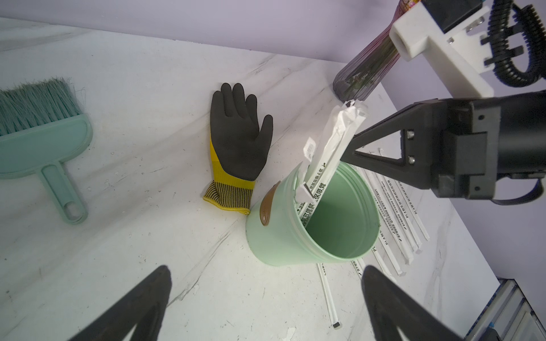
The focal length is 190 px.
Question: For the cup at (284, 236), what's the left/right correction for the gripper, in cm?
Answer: 1.6 cm to the right.

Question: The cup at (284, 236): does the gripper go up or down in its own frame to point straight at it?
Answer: Down.

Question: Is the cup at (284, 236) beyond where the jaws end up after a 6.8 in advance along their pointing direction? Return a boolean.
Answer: False

